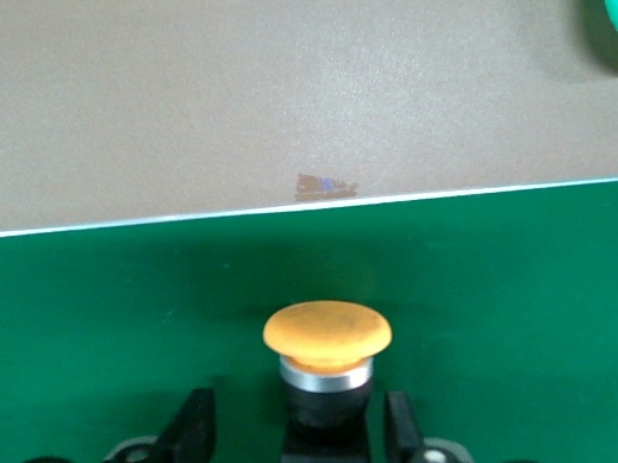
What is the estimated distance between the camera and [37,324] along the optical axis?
0.164 m

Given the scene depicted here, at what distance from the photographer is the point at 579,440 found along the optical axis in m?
0.157

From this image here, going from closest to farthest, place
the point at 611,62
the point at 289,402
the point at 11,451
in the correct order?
the point at 289,402
the point at 11,451
the point at 611,62

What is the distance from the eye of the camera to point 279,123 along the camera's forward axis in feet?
0.741

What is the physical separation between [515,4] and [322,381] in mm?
194

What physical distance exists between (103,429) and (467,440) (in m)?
0.131

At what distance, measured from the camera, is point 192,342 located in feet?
0.530

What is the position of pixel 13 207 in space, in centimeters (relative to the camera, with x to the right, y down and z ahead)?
(-14.9, -1.2, 23.9)

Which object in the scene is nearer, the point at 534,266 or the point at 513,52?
the point at 534,266

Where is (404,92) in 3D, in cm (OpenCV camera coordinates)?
(4.6, -6.7, 22.1)

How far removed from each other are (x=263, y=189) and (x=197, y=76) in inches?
2.46

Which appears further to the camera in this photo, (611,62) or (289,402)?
(611,62)

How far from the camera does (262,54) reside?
0.223 metres

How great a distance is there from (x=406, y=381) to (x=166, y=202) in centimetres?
14.5

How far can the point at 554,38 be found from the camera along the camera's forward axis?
8.38 inches

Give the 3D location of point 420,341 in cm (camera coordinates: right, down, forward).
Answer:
(3.9, 3.8, 15.7)

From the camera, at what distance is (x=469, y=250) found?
0.502ft

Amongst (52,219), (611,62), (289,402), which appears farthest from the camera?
(52,219)

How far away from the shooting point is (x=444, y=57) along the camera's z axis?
0.218 m

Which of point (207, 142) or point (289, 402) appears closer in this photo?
point (289, 402)

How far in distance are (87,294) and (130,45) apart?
0.128 m

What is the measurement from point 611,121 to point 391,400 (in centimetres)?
17.6

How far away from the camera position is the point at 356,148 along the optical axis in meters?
0.225
